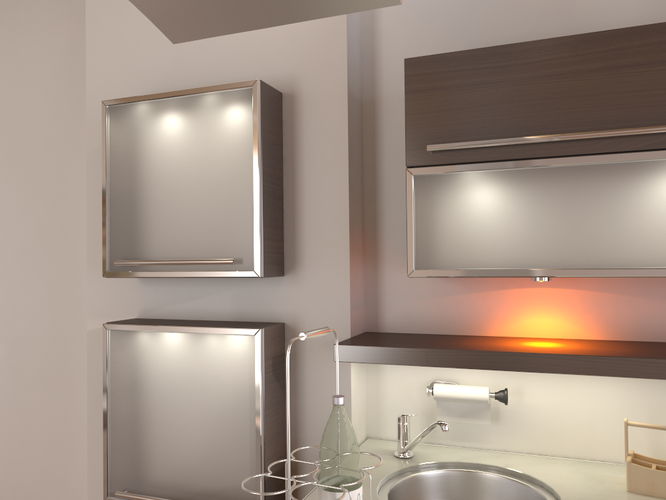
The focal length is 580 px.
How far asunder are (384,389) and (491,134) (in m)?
0.90

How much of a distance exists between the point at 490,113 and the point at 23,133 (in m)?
2.03

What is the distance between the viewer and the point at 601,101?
1396mm

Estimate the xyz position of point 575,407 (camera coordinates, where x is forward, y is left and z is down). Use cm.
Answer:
(170, -71, 46)

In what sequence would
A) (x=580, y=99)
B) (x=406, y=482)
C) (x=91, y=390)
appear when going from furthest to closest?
(x=91, y=390) → (x=406, y=482) → (x=580, y=99)

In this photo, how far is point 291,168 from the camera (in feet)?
6.14

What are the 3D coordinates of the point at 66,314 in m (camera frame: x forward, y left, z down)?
(2.40, 1.11, 0.27)

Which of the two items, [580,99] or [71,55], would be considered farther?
[71,55]

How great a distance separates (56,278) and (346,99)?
1.48m

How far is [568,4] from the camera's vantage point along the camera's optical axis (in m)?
1.72

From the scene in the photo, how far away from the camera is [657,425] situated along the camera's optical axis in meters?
1.46

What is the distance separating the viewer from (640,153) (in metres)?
1.36

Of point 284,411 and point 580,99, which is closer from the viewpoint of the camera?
point 580,99

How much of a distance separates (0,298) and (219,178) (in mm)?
1409

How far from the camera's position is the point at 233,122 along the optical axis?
5.81ft

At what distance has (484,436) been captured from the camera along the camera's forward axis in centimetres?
179

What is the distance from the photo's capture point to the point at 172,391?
184 cm

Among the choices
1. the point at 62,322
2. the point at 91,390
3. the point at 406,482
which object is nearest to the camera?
the point at 406,482

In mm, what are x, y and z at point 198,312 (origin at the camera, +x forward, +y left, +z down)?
(1992, 464, 215)

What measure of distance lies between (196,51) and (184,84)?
0.41 ft

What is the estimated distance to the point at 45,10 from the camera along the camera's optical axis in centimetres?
247

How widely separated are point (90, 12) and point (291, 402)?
162 cm

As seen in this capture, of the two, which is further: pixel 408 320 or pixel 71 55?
pixel 71 55
